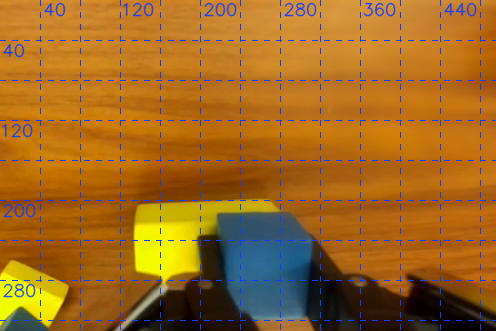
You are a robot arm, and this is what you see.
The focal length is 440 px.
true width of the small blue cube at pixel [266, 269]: 29 mm
